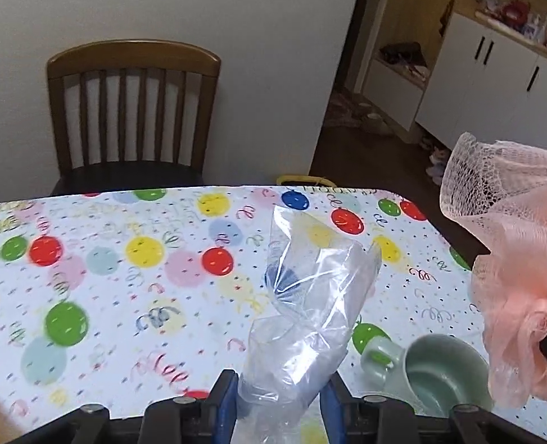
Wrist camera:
Q1. does the camera sit more than 100 centimetres from pixel (448, 116)
A1. Yes.

Q2. Pixel (62, 185) — depth?
A2. Roughly 102.0 centimetres.

Q3. What's the range from the camera to pixel (210, 320)?
A3. Roughly 37.7 centimetres.

Q4. From where the camera is, is pixel (546, 117) the more distant one compared to pixel (168, 155)?
A4. Yes.

Q5. In three-dimensional space, how far apart are pixel (62, 185) and pixel (211, 149)?
A5. Roughly 46.1 centimetres.

Q6. Which is closer to where the photo was taken from, pixel (199, 67) or pixel (211, 149)?
A6. Pixel (199, 67).

